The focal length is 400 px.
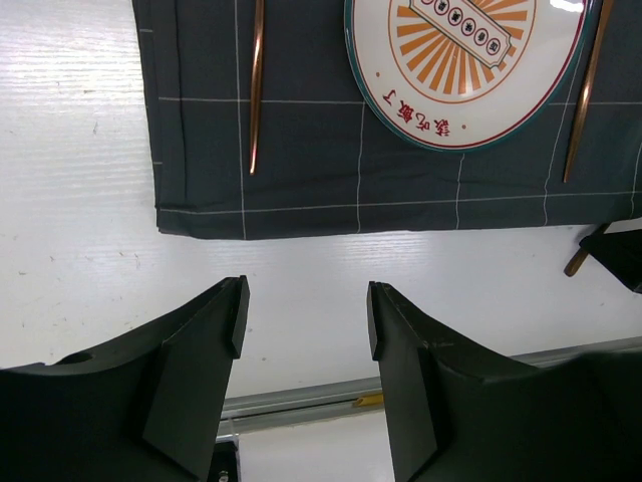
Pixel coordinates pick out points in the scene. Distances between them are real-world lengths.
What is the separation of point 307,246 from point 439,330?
266mm

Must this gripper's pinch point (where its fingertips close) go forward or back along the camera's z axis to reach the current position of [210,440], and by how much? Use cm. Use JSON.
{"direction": "back", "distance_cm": 3.4}

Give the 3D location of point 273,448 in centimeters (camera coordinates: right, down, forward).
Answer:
(-5.4, 22.8, 43.9)

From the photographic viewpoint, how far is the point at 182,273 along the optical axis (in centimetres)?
34.0

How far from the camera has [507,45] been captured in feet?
1.043

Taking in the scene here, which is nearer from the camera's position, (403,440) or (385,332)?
(403,440)

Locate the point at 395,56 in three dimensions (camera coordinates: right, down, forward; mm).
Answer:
(57, -144, 301)

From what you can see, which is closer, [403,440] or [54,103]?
[403,440]

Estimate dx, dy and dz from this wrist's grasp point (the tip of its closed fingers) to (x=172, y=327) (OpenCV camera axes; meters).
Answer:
(-0.031, 0.004, -0.053)

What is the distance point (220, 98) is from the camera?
28.9cm

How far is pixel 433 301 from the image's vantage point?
0.415m

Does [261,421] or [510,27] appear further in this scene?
[261,421]

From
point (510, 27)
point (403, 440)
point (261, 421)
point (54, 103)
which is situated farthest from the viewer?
point (261, 421)

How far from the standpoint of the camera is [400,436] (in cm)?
9.9

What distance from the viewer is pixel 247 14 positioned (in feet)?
0.891

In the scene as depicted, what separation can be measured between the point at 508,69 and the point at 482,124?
0.159 feet

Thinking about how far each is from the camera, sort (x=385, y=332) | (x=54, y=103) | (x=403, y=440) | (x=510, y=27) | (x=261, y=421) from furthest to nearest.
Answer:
(x=261, y=421) > (x=510, y=27) > (x=54, y=103) > (x=385, y=332) > (x=403, y=440)

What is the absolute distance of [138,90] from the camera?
27.8cm

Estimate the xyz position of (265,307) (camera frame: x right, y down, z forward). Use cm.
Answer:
(-5.3, 6.0, 37.3)

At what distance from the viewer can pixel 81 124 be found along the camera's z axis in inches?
10.95

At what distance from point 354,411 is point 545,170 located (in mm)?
325

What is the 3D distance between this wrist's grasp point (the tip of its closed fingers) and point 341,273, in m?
0.228

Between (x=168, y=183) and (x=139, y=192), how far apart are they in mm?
26

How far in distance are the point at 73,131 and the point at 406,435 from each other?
0.982 ft

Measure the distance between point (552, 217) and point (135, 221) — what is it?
0.389m

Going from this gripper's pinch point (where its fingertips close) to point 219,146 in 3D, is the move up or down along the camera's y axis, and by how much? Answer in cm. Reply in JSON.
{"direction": "up", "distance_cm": 9.2}

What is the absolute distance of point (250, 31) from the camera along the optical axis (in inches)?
10.88
